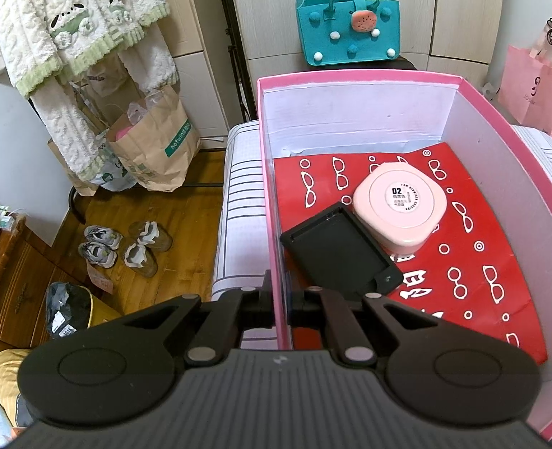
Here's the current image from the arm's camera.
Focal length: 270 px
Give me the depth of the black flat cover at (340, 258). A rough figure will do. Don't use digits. Two hundred five millimetres.
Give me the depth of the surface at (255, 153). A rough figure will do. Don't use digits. Three hundred three millimetres.
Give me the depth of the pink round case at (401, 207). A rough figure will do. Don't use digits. Two hundred seven millimetres.
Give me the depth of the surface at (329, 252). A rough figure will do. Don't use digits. Two hundred nine millimetres.
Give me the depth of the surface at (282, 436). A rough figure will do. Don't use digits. Thirty-seven millimetres.
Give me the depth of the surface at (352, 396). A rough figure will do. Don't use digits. Forty-six millimetres.
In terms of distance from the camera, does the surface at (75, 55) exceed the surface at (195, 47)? No.
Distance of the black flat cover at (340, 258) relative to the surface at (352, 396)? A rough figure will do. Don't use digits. One hundred sixty-three millimetres.
